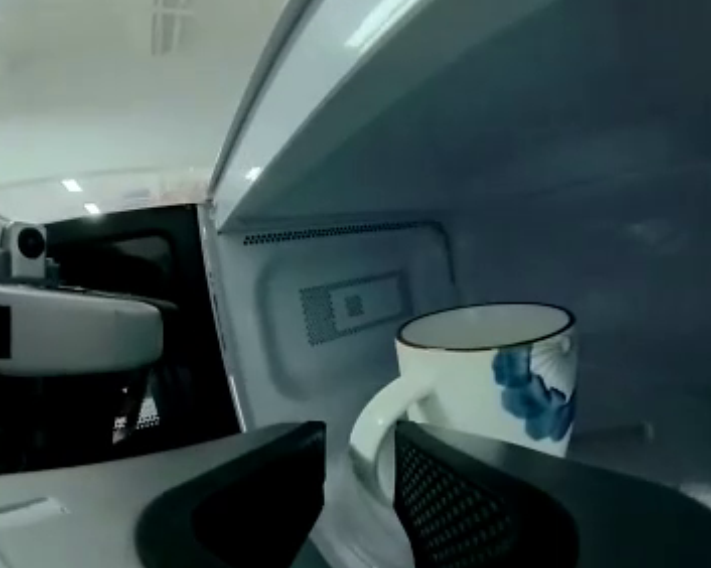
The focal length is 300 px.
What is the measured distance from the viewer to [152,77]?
2403 millimetres

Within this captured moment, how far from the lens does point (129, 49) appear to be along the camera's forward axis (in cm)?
214.3

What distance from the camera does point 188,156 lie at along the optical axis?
285.8 centimetres

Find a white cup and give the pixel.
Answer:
(488, 379)

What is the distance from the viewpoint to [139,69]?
7.571 ft

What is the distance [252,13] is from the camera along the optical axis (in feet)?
7.50

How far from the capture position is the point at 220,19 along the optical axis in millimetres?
2232
